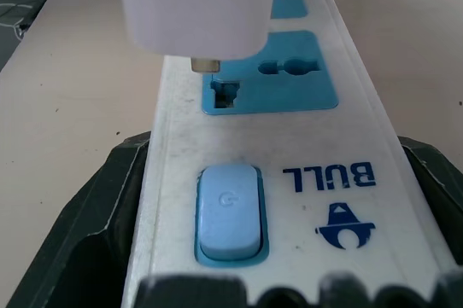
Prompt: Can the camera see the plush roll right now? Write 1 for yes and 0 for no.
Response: 0

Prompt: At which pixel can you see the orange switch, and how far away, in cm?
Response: I can't see the orange switch here.

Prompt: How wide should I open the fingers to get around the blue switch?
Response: About 1.1 cm, judging by the image.

